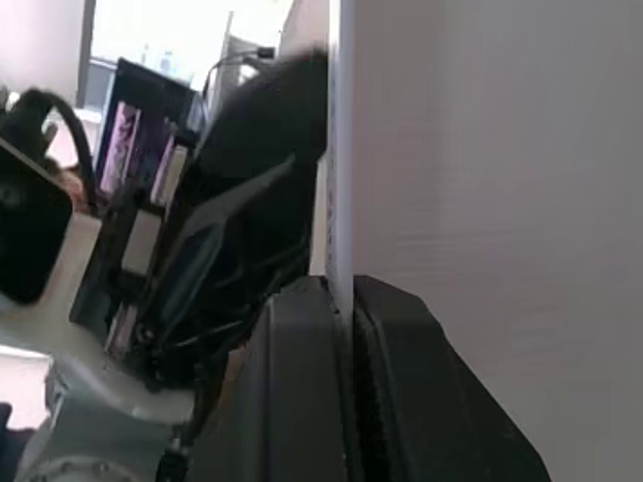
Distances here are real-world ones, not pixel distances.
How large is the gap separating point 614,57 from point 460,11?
2.9cm

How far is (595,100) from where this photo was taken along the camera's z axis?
0.415 ft

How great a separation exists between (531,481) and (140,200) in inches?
5.92

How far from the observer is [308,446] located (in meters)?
0.063

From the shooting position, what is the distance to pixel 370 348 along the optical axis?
76 millimetres

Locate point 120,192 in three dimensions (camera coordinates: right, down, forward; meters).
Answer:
(-0.055, -0.013, 0.194)

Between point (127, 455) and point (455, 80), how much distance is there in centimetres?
20.0

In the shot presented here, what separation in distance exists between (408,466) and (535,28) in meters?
0.089

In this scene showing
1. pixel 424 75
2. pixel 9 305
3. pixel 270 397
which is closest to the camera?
pixel 270 397

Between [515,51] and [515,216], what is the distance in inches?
1.13

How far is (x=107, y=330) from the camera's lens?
0.196 metres

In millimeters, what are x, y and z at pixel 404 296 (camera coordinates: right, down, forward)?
(10, 6, 84)

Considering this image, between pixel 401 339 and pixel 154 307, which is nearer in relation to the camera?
pixel 401 339

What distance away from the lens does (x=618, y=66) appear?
129 millimetres

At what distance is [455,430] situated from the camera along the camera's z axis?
0.066m

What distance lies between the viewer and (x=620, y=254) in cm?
12.3

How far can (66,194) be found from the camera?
0.641ft

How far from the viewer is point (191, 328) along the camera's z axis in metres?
0.193

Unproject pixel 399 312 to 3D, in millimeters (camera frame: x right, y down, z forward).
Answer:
(8, 8, 80)

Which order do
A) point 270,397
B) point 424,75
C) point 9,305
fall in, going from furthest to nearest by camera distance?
1. point 9,305
2. point 424,75
3. point 270,397

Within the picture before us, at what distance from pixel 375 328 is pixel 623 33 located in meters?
0.084

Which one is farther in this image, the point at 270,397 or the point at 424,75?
the point at 424,75

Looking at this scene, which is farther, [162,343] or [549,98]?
[162,343]
